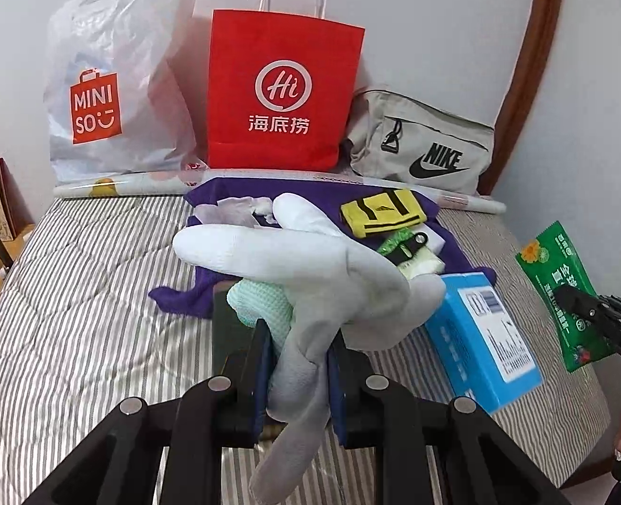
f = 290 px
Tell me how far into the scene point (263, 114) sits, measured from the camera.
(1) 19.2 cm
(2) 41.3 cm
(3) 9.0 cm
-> (2) 41.3 cm
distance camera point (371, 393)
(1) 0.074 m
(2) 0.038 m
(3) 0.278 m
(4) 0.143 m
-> (1) 0.074 m
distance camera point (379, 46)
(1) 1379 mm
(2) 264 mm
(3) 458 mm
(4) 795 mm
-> (3) 458 mm
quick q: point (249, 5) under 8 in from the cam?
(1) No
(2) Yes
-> (1) No
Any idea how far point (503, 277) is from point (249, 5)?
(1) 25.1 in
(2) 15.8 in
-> (1) 25.1 in
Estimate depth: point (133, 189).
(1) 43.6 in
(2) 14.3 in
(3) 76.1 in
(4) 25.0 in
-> (2) 14.3 in
